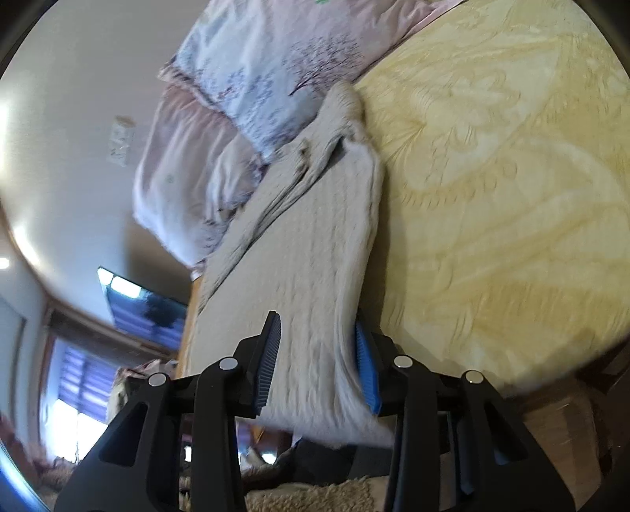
> How do the surface at <377, 67> and the surface at <252, 201> compare, which is closer to the camera?
surface at <377, 67>
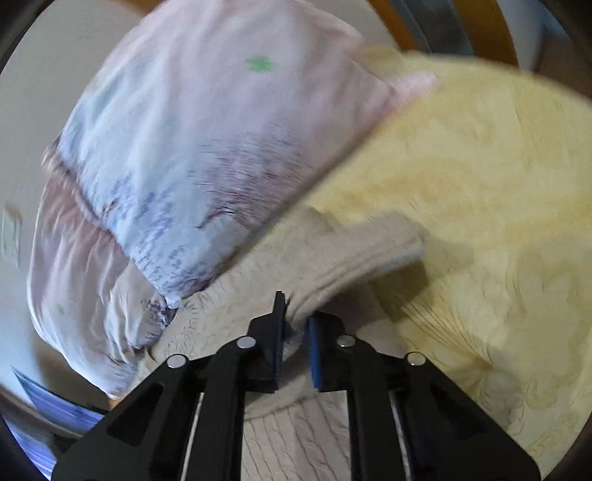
> How do the surface at <277, 222> and the surface at <179, 194> compare, which is closer to the camera?
surface at <179, 194>
